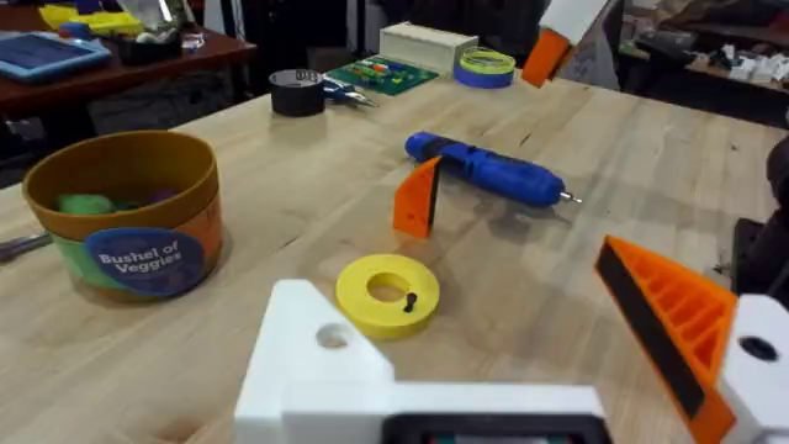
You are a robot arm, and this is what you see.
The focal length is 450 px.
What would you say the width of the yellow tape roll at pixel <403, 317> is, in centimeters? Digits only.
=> 8.5
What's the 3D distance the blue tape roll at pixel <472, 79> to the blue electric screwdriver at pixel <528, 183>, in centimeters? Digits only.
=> 44.3
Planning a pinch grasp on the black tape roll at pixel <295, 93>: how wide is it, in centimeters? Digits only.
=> 7.9
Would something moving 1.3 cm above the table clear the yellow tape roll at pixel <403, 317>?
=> no
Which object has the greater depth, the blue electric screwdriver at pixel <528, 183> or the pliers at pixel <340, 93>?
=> pliers
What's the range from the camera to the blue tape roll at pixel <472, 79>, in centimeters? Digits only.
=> 88.0
